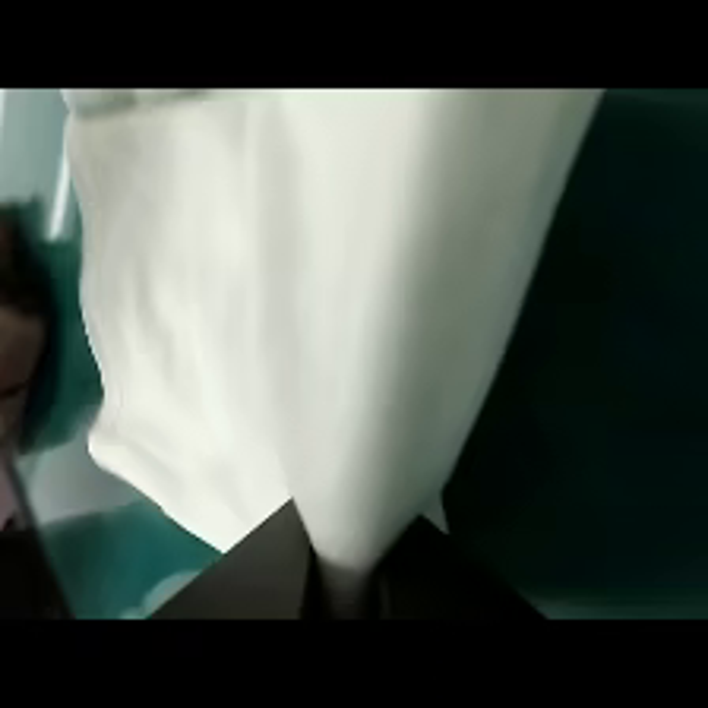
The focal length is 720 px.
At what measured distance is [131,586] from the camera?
453 mm

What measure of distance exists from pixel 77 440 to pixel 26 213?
0.190 metres

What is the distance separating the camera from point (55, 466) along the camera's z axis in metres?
0.569

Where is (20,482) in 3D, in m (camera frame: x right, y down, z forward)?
(-0.256, 0.079, 0.647)

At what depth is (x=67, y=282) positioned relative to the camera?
1.670 ft

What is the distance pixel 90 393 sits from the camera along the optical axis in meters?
0.495

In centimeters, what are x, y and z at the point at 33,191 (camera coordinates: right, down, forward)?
(-20.8, -15.4, 55.1)

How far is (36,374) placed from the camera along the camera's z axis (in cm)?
57.1

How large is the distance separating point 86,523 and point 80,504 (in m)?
0.016

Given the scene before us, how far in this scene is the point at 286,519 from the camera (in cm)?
14.2

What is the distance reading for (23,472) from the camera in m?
0.641

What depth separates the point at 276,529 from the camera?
5.36 inches

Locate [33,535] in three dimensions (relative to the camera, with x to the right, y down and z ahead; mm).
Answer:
(-232, 121, 614)

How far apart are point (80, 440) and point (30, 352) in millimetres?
81

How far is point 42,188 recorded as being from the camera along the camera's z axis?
21.06 inches
